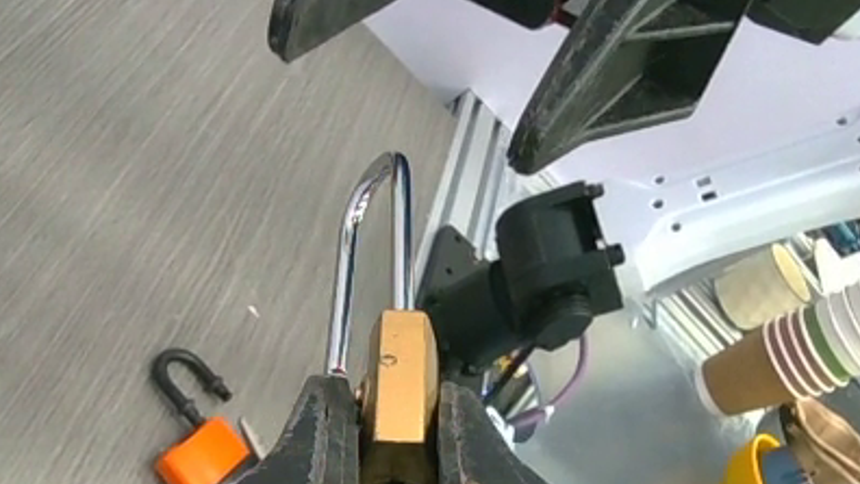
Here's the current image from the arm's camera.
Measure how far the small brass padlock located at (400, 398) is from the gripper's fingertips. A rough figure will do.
27 millimetres.
